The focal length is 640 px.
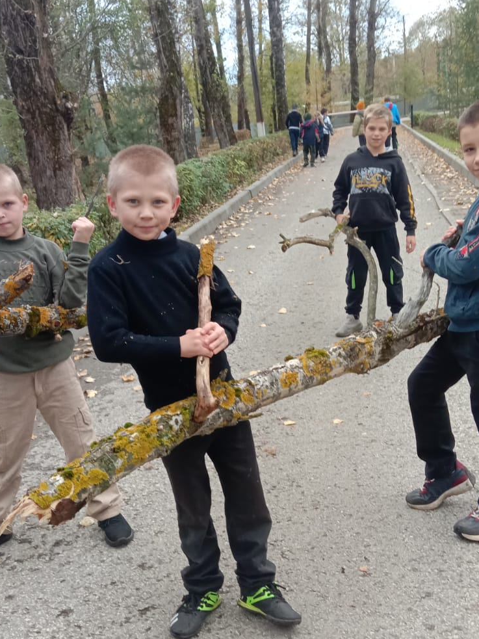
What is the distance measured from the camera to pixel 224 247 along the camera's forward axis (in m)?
10.4

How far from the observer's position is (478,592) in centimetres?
272

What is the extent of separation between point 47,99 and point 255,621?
23.5 ft

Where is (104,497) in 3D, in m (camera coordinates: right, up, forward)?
(-0.69, -0.91, 3.25)

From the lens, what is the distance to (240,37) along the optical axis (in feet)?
101

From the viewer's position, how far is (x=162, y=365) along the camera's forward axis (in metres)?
2.41

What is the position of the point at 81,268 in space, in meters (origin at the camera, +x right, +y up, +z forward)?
(-0.76, 0.24, 3.07)

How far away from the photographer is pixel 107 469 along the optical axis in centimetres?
201

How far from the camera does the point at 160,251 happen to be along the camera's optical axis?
2.36 meters

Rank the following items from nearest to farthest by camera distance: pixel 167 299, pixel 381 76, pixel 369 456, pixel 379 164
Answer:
pixel 167 299 → pixel 369 456 → pixel 379 164 → pixel 381 76

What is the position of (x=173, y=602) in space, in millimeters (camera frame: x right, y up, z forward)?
(-292, -1260, 2823)

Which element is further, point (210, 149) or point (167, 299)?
point (210, 149)

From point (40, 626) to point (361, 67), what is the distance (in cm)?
6749

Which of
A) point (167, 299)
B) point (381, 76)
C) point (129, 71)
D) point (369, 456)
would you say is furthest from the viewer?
point (381, 76)

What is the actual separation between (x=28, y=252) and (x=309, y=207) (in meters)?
10.9

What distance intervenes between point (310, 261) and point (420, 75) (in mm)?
57351

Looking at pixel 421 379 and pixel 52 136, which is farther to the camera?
pixel 52 136

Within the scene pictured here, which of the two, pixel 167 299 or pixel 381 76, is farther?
pixel 381 76

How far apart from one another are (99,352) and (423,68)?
217ft

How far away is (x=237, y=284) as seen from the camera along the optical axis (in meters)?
8.08

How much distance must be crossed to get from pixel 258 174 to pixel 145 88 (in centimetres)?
446

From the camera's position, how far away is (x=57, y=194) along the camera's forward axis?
28.0ft

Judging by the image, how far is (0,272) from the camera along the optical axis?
9.99 ft
